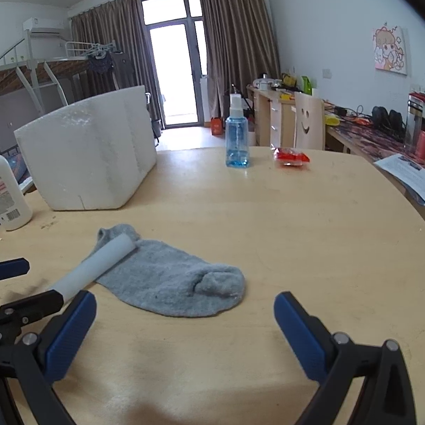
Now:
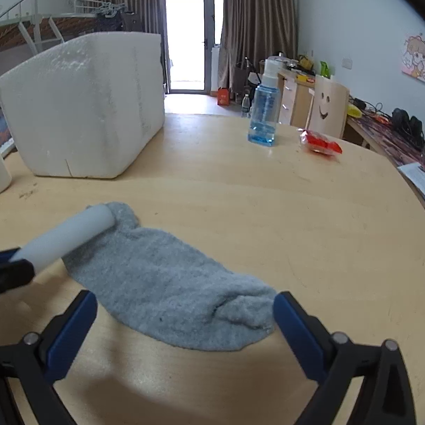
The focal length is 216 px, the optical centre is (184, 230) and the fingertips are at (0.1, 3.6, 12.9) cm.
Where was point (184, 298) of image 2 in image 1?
[172, 281]
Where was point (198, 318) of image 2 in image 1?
[182, 292]
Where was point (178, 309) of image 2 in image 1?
[168, 288]
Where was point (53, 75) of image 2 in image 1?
[65, 129]
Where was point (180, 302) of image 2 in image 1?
[170, 283]
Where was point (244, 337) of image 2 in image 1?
[219, 305]
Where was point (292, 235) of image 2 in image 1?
[261, 234]
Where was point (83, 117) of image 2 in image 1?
[91, 162]
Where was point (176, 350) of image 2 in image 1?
[169, 318]
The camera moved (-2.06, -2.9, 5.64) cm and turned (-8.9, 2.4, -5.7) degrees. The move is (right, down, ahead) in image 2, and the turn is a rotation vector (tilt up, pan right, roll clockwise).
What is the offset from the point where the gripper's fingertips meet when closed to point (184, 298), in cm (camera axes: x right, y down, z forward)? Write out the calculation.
Match in image 1: (172, 281)
Lens distortion: small
Without the rotation = (172, 281) rotated by (8.9, -2.4, 5.7) degrees = (160, 245)
Shift in y = 245 - 298 = -53 px
Pixels from centre = 245 - 230 = 15 px
Depth = (focal length * move down - pixels from centre * move ahead) / shift = (216 * (-2.9) - 15 * 5.64) / (-53) = (-626.4 - 84.6) / (-53) = -711 / (-53) = 13.4 cm
Right of the camera ~ 0.0 cm
Down from the camera ~ 4.4 cm
Offset = (right, down, depth) - fingertips = (0.0, 4.4, 13.4) - (0.1, 3.6, 12.9) = (-0.1, 0.8, 0.5) cm
Between the fingers? yes
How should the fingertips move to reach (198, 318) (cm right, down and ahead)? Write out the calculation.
Match in image 1: (182, 292)
Lens distortion: small
Without the rotation = (182, 292) rotated by (8.9, -2.4, 5.7) degrees = (169, 256)
Shift in y = 256 - 318 = -62 px
Pixels from centre = 256 - 230 = 26 px
Depth = (focal length * move down - pixels from centre * move ahead) / shift = (216 * (-2.9) - 26 * 5.64) / (-62) = (-626.4 - 146.64) / (-62) = -773.04 / (-62) = 12.5 cm
Right of the camera ~ 0.8 cm
Down from the camera ~ 5.4 cm
Offset = (right, down, depth) - fingertips = (0.8, 5.4, 12.5) - (0.1, 3.6, 12.9) = (0.7, 1.8, -0.4) cm
Between the fingers? maybe
